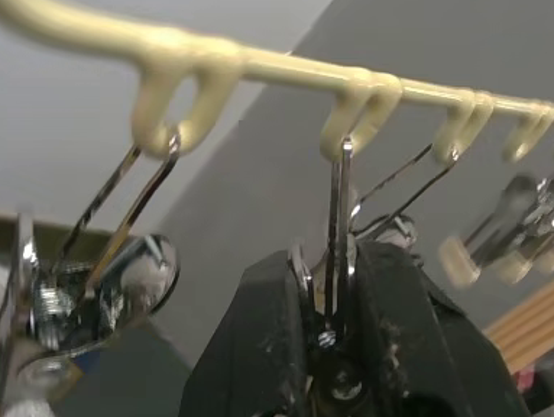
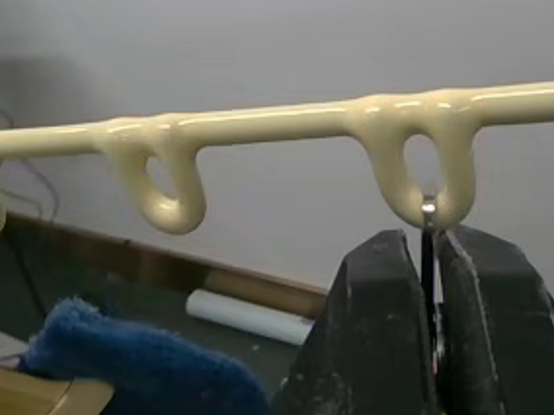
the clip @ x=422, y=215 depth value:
10.8 cm
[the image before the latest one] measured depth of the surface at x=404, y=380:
6.4 cm
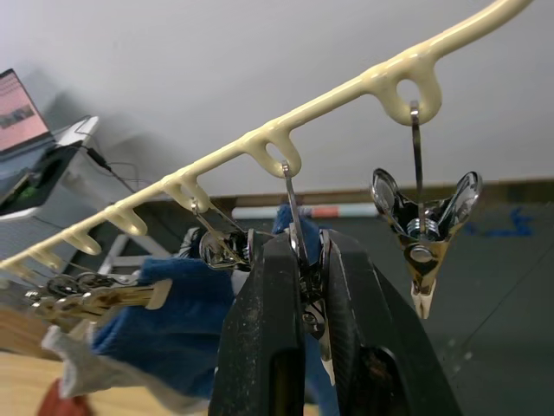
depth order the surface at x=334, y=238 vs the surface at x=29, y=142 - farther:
the surface at x=29, y=142
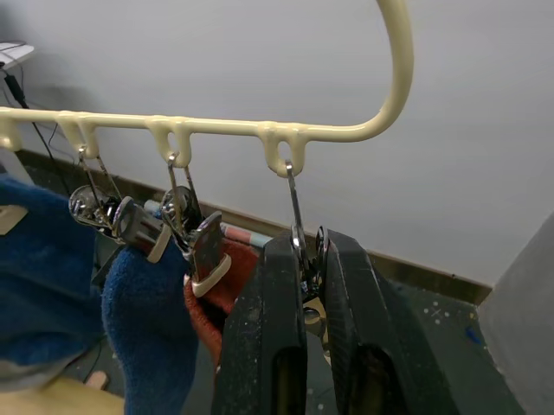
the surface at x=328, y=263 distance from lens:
8.7 cm
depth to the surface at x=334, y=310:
7.7 cm
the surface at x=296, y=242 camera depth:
9.5 cm
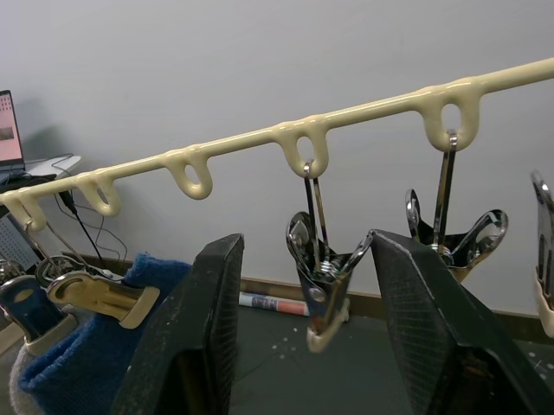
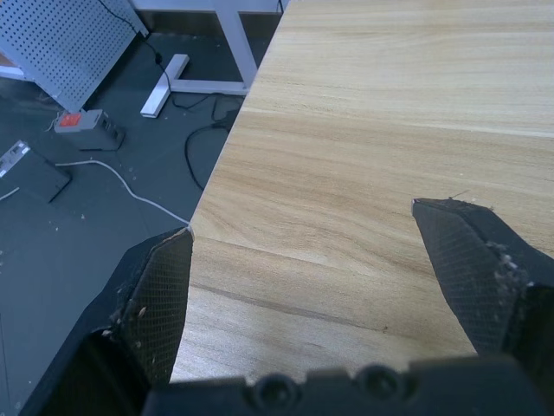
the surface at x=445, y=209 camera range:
8.7 cm
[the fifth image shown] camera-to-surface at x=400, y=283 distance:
8.3 cm
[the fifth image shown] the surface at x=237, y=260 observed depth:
9.4 cm
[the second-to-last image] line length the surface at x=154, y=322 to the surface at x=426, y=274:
5.8 cm
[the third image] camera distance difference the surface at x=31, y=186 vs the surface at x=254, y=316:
88.4 cm
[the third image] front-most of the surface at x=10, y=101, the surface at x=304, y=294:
the surface at x=304, y=294
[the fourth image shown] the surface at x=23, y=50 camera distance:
91.6 cm
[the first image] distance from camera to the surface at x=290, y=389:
6.6 cm
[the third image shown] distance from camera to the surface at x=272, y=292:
6.9 cm
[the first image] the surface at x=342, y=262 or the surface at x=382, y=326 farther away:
the surface at x=342, y=262
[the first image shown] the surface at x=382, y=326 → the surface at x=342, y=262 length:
2.1 cm
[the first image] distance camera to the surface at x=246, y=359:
7.1 cm
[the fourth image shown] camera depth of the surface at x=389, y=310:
6.6 cm
